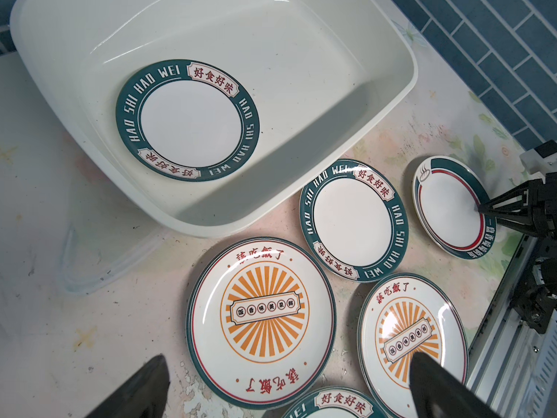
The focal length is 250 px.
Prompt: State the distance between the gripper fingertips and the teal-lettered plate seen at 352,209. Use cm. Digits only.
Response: 31.3

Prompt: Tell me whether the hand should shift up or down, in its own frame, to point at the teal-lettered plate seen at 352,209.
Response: down

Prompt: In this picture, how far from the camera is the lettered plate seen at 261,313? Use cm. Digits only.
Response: 30.6

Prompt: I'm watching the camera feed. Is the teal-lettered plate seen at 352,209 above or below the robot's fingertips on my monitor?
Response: above

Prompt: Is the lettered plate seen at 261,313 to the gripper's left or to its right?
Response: left

